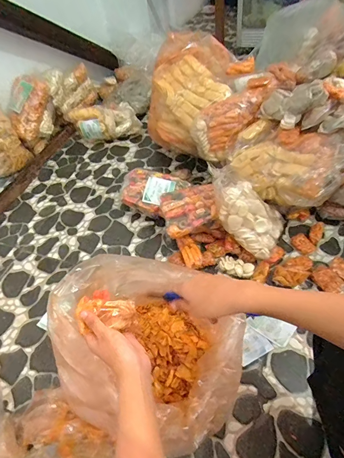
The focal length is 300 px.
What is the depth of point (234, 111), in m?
0.898
